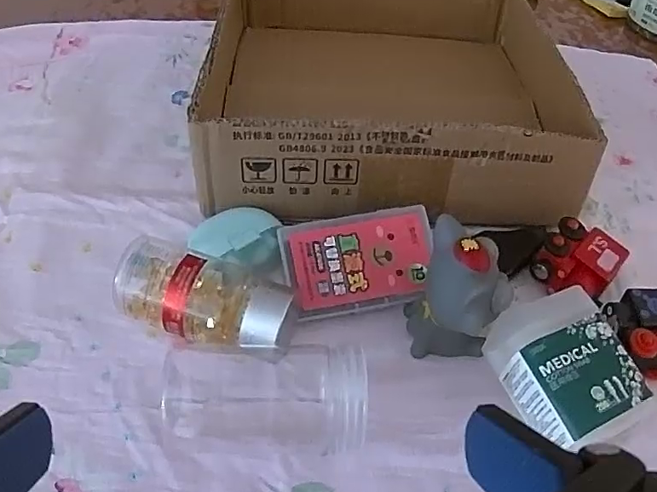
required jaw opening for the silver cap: 1.0 in
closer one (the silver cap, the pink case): the silver cap
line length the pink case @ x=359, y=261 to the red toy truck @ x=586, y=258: 5.5 in
